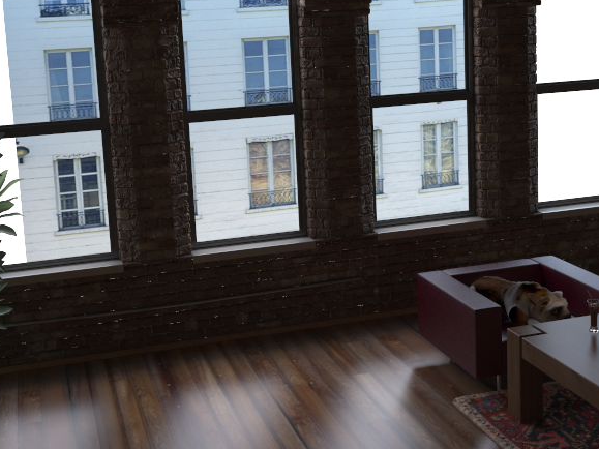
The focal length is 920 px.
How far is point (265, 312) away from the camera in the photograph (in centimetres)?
710

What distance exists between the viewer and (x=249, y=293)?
7018 millimetres

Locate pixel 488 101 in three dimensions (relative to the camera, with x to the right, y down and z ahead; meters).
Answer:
(1.52, -0.99, 7.33)

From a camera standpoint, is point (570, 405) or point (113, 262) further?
point (113, 262)

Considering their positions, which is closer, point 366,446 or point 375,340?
point 366,446

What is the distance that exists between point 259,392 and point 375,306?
5.23 feet

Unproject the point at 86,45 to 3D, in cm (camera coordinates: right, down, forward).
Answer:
(-153, -129, 647)

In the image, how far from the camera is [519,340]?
536 centimetres

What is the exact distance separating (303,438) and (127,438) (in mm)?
1046

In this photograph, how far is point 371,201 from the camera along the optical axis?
725 cm

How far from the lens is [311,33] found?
6776 millimetres

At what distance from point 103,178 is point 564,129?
12.6 feet

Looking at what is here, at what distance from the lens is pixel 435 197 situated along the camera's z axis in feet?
24.7

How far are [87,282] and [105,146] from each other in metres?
0.99

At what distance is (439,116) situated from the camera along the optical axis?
7375 mm

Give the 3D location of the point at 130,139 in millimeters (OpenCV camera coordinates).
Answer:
(-1208, -611, 6517)

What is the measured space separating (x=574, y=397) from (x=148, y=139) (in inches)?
131

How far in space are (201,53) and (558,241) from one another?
11.1 ft

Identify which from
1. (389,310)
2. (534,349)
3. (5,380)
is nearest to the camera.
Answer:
(534,349)

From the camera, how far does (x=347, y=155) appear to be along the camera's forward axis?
7.03 m

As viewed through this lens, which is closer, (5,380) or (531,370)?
(531,370)

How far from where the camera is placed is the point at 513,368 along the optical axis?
548 cm

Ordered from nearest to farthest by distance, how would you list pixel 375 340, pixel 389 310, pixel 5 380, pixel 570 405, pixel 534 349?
1. pixel 534 349
2. pixel 570 405
3. pixel 5 380
4. pixel 375 340
5. pixel 389 310
